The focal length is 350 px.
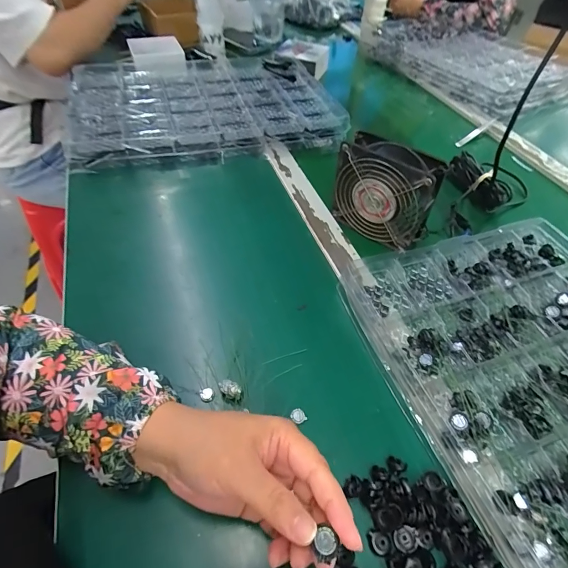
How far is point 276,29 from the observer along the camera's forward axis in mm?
1004

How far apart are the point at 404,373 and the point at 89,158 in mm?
516

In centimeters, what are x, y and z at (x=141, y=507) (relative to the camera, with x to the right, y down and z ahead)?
(-11.1, 17.4, 27.6)

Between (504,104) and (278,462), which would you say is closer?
(278,462)

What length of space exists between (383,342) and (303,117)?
1.491 ft

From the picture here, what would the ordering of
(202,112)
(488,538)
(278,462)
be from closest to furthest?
(278,462) < (488,538) < (202,112)

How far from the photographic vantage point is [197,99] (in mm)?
658

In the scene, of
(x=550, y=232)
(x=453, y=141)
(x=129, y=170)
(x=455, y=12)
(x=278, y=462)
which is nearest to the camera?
(x=278, y=462)

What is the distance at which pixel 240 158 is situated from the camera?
0.581 m

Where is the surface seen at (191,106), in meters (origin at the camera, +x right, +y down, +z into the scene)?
(-0.165, -0.319, 0.636)

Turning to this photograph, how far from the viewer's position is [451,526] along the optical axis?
0.259 m

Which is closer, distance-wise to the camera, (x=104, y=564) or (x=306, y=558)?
(x=306, y=558)

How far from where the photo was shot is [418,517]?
26.1 centimetres

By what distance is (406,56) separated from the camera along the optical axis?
88.3 centimetres

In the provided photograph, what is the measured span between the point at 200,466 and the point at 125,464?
0.213ft

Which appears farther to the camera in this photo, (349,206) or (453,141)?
(453,141)

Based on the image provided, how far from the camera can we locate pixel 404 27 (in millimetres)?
985

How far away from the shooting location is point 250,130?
57.4 cm

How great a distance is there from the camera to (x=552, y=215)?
549 mm

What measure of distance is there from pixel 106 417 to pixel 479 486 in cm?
28.4

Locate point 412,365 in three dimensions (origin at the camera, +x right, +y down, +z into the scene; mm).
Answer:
(120, 76, 333)

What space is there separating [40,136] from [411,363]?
98.5 centimetres

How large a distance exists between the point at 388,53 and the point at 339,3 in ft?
1.656
